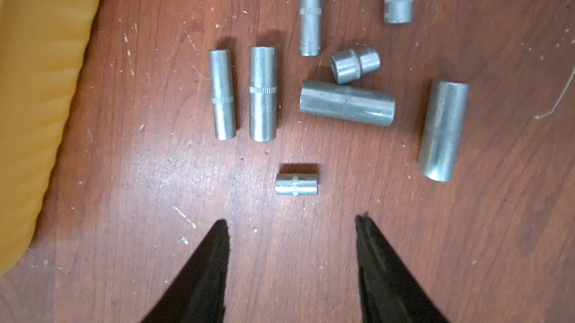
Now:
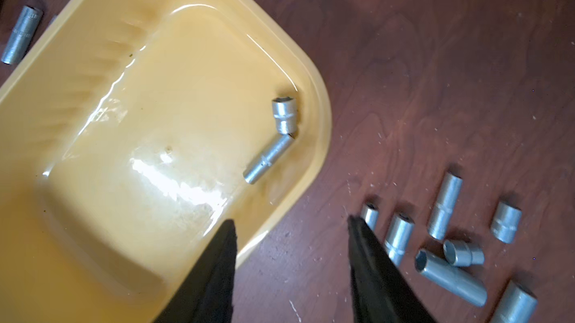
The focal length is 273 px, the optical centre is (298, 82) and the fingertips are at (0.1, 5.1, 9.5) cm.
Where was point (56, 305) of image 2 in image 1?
out of view
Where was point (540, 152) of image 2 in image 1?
out of view
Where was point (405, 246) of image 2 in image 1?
[271, 79]
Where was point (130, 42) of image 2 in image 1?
out of view
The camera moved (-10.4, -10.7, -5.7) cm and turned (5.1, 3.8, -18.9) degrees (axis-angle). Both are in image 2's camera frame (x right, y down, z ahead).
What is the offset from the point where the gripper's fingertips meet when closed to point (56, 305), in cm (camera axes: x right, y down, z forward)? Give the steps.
In image 1: out of view, so can't triangulate
Estimated depth ≈ 19.1 cm
Right of the camera ≈ -17.0 cm
Down from the camera ≈ 14.7 cm
From the fingertips = (right, down, depth) - fingertips = (-17.0, 14.7, 19.1) - (0.1, 5.1, 9.5) = (-17.1, 9.6, 9.6) cm
Between the fingers? no
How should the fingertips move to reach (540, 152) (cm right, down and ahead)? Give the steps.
In image 1: out of view, so can't triangulate
Estimated depth ≈ 20.6 cm
Right of the camera ≈ 18.4 cm
Down from the camera ≈ 5.0 cm
From the fingertips = (right, down, depth) - fingertips = (18.4, 5.0, 20.6) - (0.1, 5.1, 9.5) = (18.3, -0.1, 11.1) cm
Between the fingers? no
